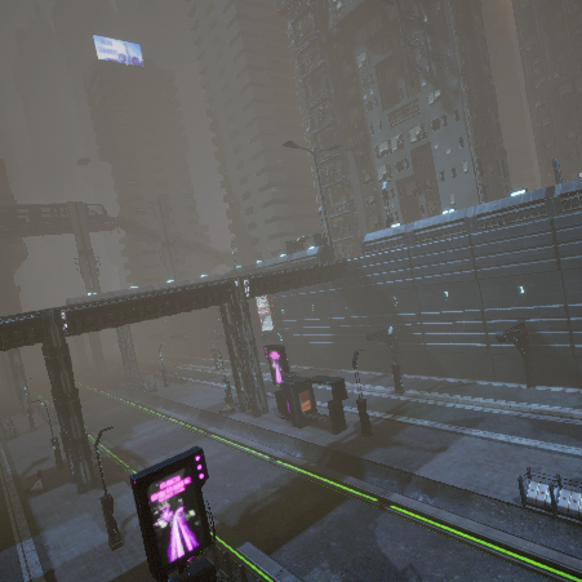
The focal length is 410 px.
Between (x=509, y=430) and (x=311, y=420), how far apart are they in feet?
45.4

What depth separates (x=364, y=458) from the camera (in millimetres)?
24029

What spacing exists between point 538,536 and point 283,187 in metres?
67.5

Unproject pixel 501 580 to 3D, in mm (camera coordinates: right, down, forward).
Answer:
(7752, 10616, 14738)

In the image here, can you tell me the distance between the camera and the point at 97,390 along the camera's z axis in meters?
68.9

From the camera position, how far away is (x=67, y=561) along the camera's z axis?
20221 mm

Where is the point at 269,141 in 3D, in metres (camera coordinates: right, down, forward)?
(-3.76, -27.07, 75.01)

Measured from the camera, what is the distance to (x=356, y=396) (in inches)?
1402

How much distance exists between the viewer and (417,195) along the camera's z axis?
52.7 metres

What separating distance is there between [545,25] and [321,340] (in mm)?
57417

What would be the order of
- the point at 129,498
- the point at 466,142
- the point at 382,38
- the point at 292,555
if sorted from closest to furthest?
1. the point at 292,555
2. the point at 129,498
3. the point at 466,142
4. the point at 382,38

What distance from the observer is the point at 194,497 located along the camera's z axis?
1407cm

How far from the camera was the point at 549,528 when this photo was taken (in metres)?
15.8

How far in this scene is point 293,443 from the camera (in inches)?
1157

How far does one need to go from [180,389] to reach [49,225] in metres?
38.3

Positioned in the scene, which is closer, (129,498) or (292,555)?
(292,555)

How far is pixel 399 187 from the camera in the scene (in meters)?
53.8

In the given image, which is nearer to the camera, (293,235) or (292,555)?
(292,555)

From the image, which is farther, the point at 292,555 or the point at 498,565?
the point at 292,555

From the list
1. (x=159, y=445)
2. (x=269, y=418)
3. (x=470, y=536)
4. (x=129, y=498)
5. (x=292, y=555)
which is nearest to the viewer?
(x=470, y=536)

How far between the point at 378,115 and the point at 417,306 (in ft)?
96.7

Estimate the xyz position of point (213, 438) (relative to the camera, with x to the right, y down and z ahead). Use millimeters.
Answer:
(-6449, 12459, 35442)

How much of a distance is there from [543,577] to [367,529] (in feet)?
24.4
